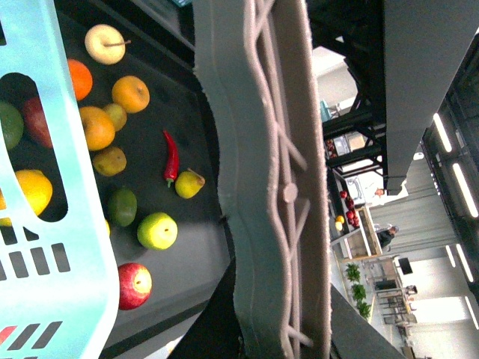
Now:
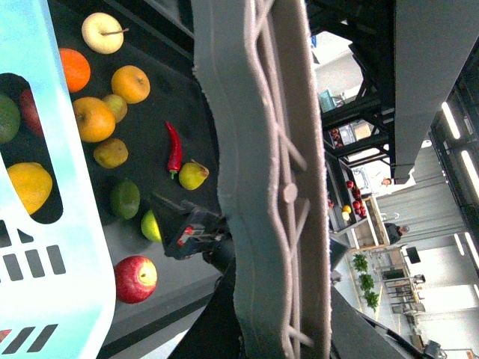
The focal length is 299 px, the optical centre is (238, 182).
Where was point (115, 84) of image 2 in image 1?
[116, 94]
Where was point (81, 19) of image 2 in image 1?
[84, 30]
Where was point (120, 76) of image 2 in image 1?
[121, 86]
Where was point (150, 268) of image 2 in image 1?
[145, 275]
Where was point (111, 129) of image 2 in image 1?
[110, 138]
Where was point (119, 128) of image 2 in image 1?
[118, 137]
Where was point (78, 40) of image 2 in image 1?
[81, 51]
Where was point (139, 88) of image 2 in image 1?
[139, 98]
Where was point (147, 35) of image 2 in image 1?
[147, 47]
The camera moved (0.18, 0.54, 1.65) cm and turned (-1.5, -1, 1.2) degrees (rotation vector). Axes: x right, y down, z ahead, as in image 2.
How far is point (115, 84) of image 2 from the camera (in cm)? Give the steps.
Match in image 1: (116, 94)
Lens distortion: small
Corrected for the turn = (116, 94) rotated by (1.5, 1, -1.2) degrees = (119, 89)
Shift in y = 89 - 84 = 5 px, too small to triangulate
Depth ≈ 64.3 cm
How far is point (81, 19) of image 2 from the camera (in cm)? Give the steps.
Match in image 1: (84, 30)
Lens distortion: small
Corrected for the turn = (84, 30) rotated by (1.5, 1, -1.2) degrees = (85, 25)
Shift in y = 25 - 19 = 6 px, too small to triangulate
Depth ≈ 64.2 cm
